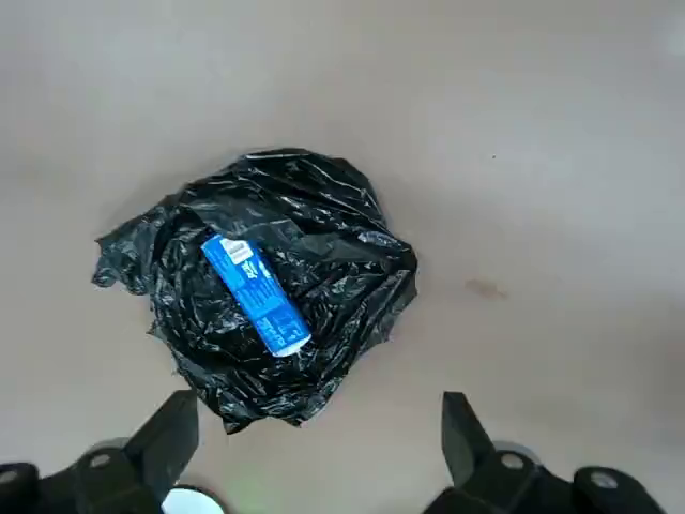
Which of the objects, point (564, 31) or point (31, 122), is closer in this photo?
point (31, 122)

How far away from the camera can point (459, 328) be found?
64.4cm

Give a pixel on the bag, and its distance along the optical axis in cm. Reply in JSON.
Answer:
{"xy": [322, 322], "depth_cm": 60.2}

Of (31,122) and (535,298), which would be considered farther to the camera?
(535,298)

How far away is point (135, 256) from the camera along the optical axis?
0.539 metres

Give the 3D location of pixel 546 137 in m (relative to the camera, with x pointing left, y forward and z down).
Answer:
(-0.275, 0.562, -0.171)

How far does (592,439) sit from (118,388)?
811mm

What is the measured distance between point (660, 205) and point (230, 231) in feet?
2.043

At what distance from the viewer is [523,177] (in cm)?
57.7

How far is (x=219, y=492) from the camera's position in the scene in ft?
2.284

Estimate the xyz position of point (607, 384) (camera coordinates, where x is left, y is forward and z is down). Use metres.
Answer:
(-0.456, 0.713, 0.212)

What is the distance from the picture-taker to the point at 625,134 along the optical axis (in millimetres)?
574

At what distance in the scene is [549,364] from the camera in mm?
685

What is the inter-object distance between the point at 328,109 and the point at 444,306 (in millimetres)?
330

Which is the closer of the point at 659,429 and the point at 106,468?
the point at 106,468

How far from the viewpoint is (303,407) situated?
581 mm

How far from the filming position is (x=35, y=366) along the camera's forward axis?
1.938 ft

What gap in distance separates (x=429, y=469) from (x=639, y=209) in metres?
0.544
